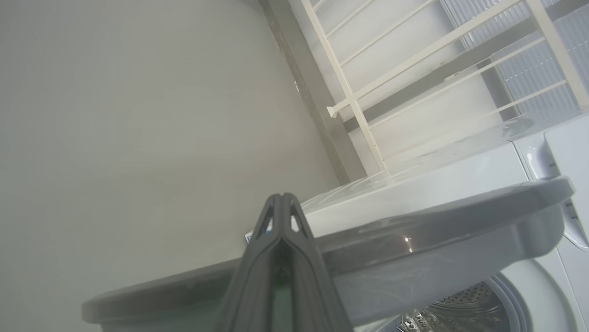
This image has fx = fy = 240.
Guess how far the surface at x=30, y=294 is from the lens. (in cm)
Its depth is about 36.1 cm.

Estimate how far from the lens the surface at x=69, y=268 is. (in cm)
Roughly 41.3 cm from the viewpoint.

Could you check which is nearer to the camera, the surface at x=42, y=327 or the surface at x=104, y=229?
The surface at x=42, y=327 is nearer.

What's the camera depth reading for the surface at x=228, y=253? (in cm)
It's roughly 66.1 cm from the lens.

